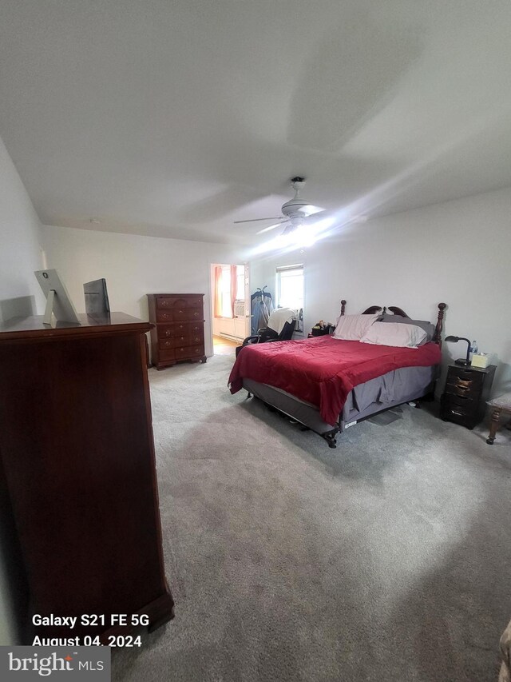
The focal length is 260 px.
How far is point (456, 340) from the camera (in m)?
2.838
